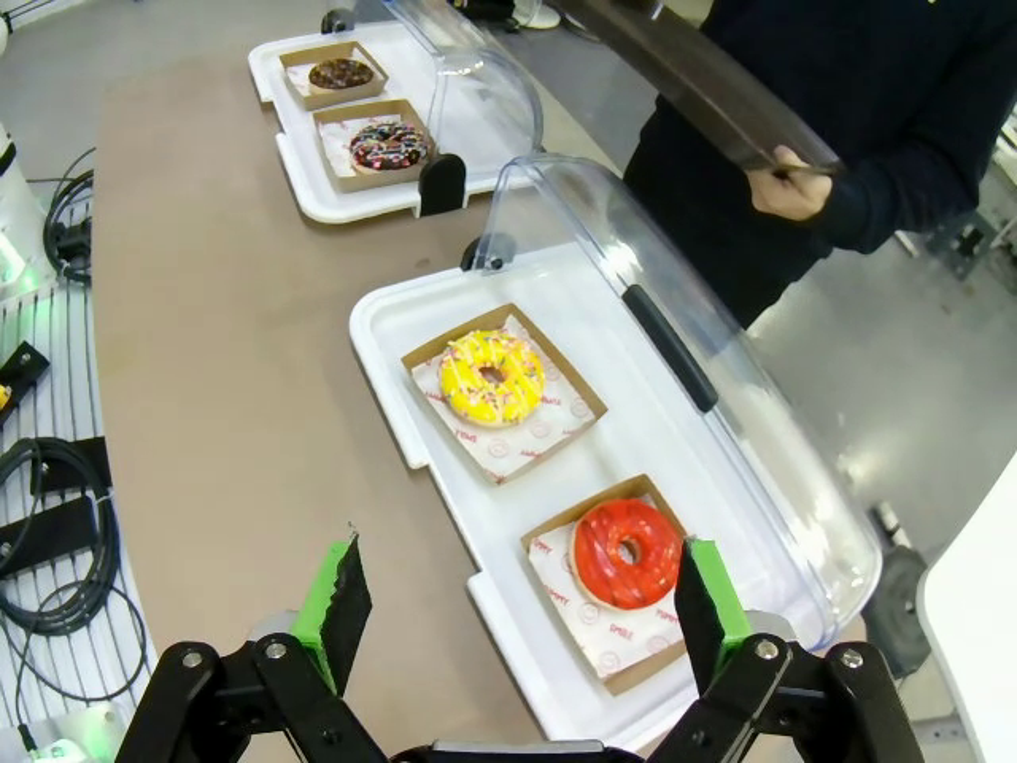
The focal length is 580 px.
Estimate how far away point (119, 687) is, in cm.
44.1
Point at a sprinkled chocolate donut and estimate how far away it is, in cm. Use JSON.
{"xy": [340, 72], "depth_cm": 70.0}
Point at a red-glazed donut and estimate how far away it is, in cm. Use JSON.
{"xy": [626, 523], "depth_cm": 45.3}
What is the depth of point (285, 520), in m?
0.436
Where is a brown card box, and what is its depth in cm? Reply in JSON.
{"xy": [641, 485], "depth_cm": 48.1}
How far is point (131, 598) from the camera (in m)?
0.490
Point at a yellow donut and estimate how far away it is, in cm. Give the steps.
Pixel: (488, 372)
Edge pixels: (441, 381), (544, 375)
Size in the image = √((544 - 441)² + (381 - 375)²) = 103 px
True size ≈ 9.4 cm
Distance from the camera = focal length × true size / size in the image = 580 × 9.4 / 103 = 52.9 cm
